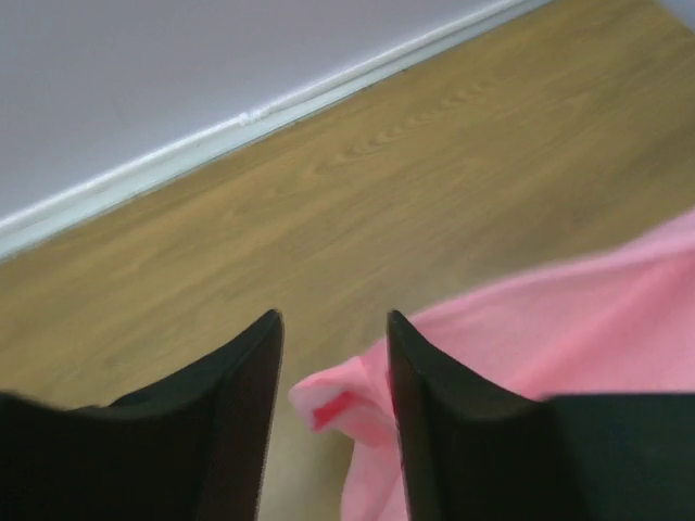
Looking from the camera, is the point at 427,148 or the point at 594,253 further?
the point at 427,148

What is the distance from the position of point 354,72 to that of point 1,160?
1.161ft

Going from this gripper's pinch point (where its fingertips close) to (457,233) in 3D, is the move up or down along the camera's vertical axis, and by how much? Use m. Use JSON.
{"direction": "up", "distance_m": 0.048}

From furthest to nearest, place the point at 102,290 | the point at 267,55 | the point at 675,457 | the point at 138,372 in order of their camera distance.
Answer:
the point at 267,55, the point at 102,290, the point at 138,372, the point at 675,457

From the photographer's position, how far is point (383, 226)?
16.19 inches

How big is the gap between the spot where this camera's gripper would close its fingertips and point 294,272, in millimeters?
247

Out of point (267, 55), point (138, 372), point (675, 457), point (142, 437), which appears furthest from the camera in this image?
point (267, 55)

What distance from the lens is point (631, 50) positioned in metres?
0.503

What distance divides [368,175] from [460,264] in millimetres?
129

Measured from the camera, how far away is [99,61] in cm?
33.3

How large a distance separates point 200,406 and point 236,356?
0.092 feet

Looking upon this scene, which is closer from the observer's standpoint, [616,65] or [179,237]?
[179,237]

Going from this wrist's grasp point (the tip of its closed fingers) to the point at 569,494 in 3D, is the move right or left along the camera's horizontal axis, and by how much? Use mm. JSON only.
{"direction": "right", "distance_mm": 24}

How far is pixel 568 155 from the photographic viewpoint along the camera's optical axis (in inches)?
17.55

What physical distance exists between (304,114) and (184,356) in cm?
27.9

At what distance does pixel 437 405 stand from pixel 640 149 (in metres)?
0.505

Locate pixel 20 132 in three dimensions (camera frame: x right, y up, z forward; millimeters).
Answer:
(-274, 111, 348)

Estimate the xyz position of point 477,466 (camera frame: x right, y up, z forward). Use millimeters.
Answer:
(16, -26, 54)

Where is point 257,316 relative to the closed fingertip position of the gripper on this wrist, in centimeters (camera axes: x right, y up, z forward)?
(-7.6, -2.8, 22.7)

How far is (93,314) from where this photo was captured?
37.5 centimetres

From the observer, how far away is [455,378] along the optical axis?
0.086 meters

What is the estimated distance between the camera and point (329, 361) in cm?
36.3

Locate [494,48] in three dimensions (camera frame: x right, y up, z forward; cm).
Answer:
(17.1, 26.0, 50.1)

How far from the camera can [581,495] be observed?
3.3 centimetres

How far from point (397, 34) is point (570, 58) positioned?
0.207m

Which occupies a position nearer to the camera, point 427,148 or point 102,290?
point 102,290

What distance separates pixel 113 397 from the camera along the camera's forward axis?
349 mm
